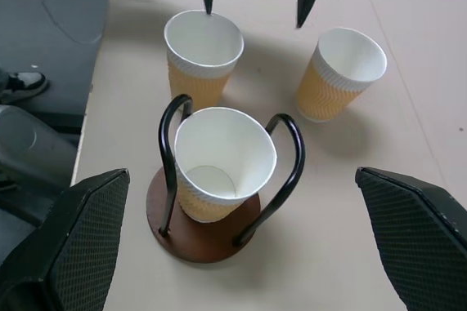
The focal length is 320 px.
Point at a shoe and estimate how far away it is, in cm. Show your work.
Position in the image: (25, 84)
Edges: (4, 90), (45, 78)
Size in the image = sqrt((45 - 4)^2 + (90 - 78)^2) = 43 px
Actual size: about 14.5 cm
Depth = focal length * actual size / size in the image = 320 * 14.5 / 43 = 107.9 cm
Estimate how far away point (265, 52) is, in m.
0.41
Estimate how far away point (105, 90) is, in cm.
34.2
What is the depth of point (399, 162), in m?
0.37
